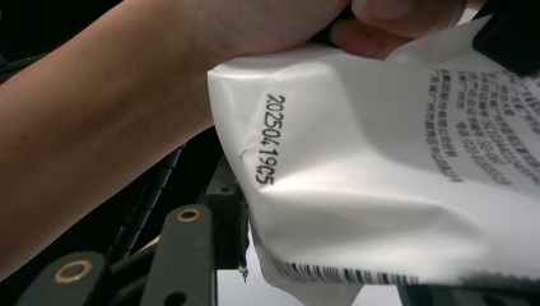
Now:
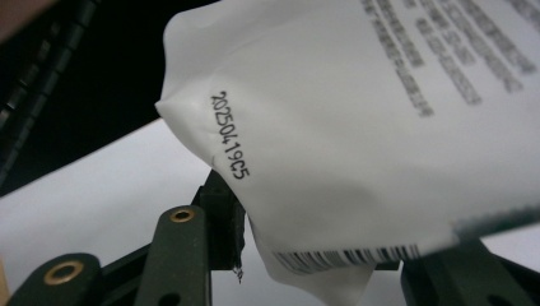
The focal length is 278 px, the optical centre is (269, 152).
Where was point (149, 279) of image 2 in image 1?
on the gripper
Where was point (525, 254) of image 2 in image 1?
out of view
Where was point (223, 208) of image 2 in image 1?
on the gripper
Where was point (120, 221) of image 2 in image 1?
out of view
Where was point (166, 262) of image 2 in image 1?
on the gripper
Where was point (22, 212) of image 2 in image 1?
out of view
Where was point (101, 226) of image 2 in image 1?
out of view
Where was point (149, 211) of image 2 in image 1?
out of view
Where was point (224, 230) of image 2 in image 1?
on the gripper
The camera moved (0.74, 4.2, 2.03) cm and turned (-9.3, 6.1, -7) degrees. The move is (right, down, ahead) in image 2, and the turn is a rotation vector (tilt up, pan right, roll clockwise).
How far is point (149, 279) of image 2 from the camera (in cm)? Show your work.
Same point in image 1: it moves with the camera, so can't triangulate
Depth by eye ≈ 5.5 cm
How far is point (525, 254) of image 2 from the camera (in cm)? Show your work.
Same point in image 1: out of view, so can't triangulate
Depth by eye ≈ 14.5 cm
